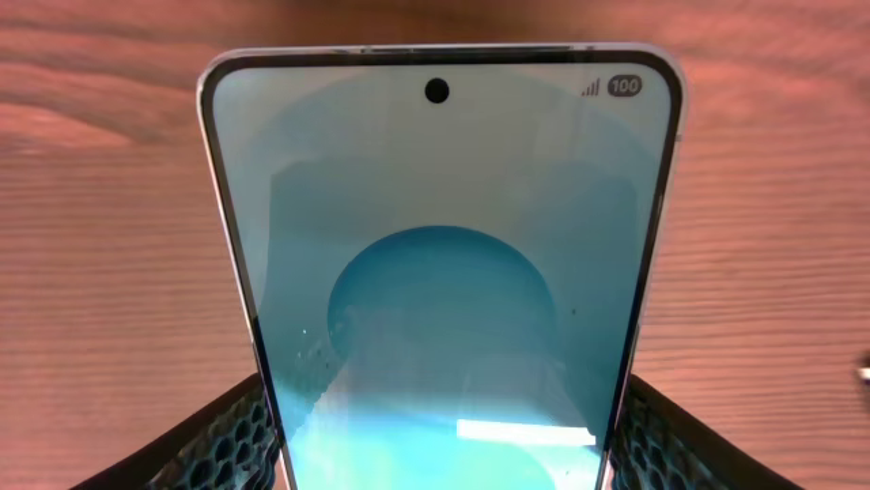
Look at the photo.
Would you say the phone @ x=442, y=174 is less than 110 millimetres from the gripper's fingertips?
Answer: Yes
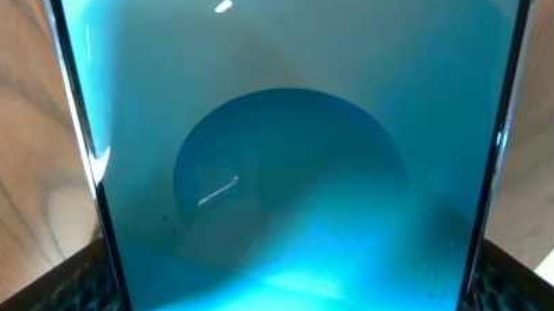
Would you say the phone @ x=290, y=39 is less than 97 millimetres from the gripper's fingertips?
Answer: Yes
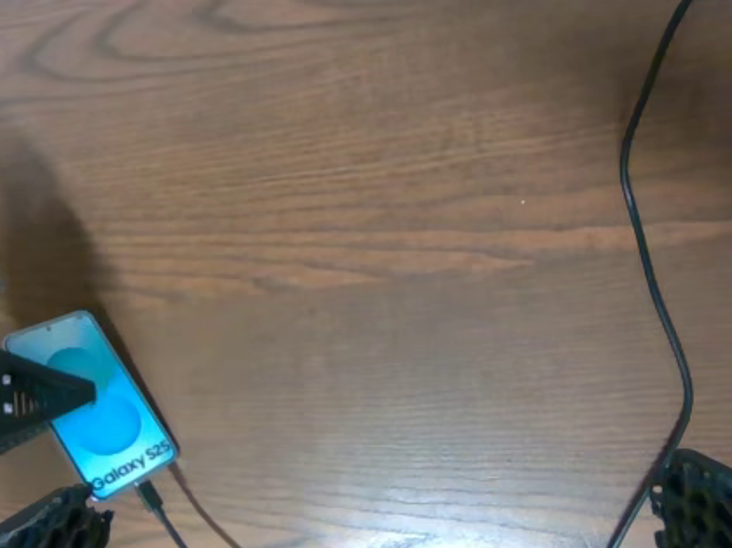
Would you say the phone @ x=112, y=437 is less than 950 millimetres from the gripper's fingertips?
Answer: Yes
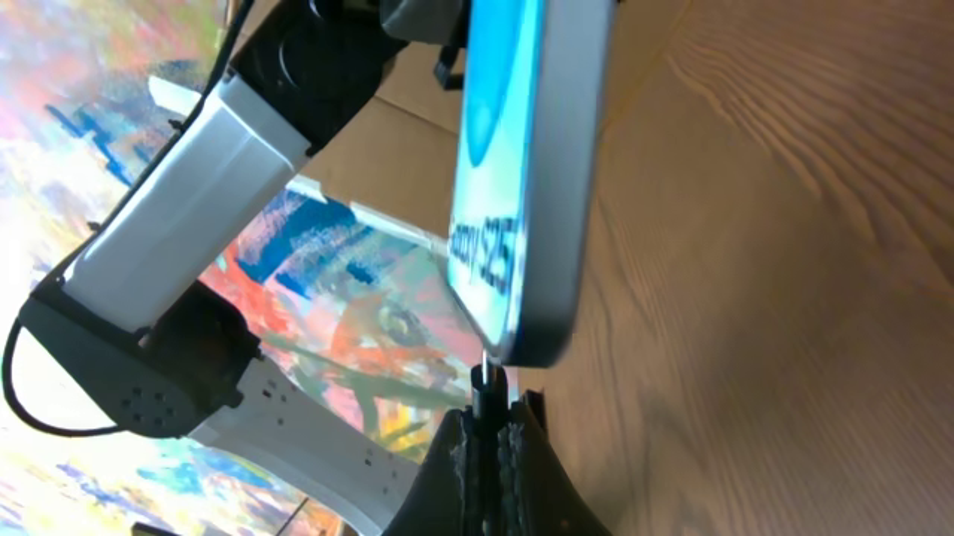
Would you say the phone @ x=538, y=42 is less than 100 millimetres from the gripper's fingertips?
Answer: Yes
